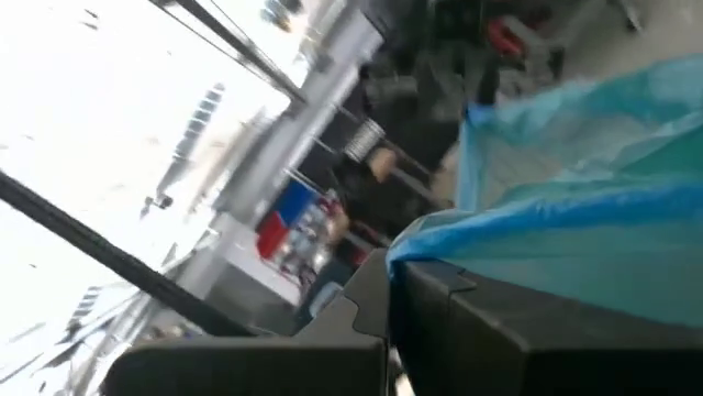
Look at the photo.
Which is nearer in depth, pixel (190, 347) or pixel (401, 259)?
Pixel (190, 347)
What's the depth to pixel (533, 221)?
9.4 centimetres
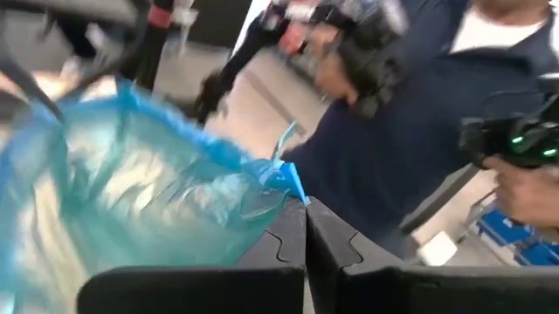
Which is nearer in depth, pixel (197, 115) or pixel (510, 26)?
Pixel (510, 26)
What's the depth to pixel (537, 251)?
245.8 centimetres
